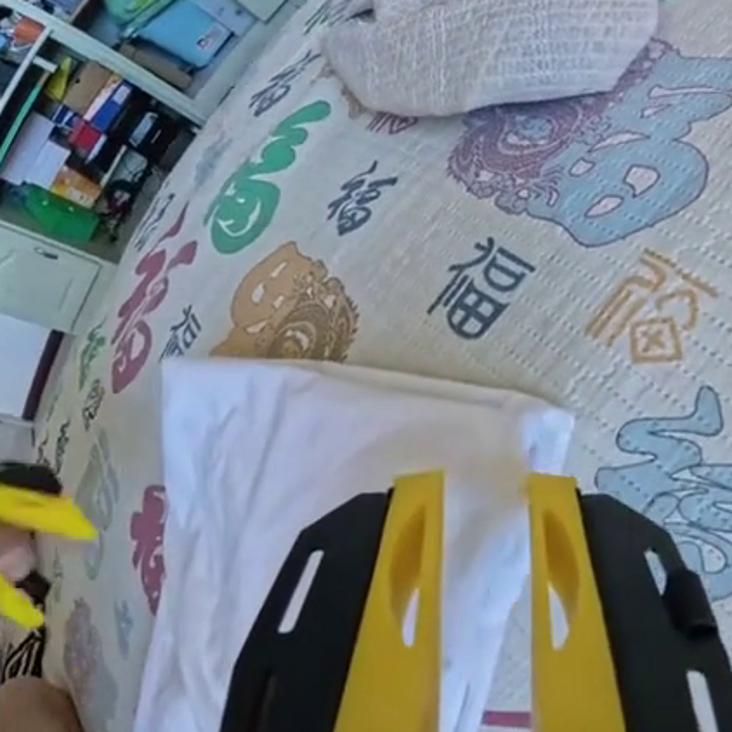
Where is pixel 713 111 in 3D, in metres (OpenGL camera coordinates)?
(0.168, 0.147, -0.201)

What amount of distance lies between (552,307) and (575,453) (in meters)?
0.073

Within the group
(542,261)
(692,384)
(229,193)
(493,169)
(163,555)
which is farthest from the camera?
(229,193)

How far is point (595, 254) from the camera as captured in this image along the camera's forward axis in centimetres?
21.7

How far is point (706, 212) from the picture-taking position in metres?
0.186

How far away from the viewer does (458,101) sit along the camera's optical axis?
0.902 feet

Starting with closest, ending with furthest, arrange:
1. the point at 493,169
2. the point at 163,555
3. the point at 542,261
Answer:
the point at 542,261
the point at 493,169
the point at 163,555

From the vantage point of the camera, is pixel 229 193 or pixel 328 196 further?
pixel 229 193

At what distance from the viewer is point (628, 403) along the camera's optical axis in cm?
18.1

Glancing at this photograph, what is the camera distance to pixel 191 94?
6.139 ft

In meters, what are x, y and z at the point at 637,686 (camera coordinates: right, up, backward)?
(0.038, -0.045, -0.051)

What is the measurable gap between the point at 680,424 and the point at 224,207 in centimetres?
45.6

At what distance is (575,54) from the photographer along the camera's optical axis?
236mm

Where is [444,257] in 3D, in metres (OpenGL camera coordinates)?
(0.043, 0.062, -0.277)

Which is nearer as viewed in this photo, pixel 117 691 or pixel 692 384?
pixel 692 384

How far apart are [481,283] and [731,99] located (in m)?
0.172

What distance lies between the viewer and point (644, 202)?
20.9 cm

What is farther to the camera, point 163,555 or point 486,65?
point 163,555

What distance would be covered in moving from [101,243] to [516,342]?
244.3 cm

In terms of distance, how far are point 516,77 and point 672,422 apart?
8.41 inches

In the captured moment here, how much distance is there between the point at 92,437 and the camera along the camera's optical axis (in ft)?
1.872

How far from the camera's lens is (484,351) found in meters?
0.237

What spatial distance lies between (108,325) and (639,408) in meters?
0.686
